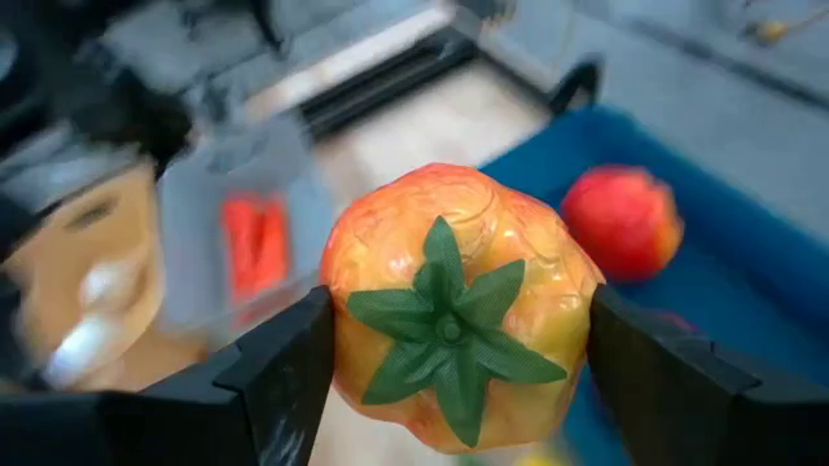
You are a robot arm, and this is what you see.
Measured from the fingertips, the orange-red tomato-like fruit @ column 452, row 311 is 15 mm away.
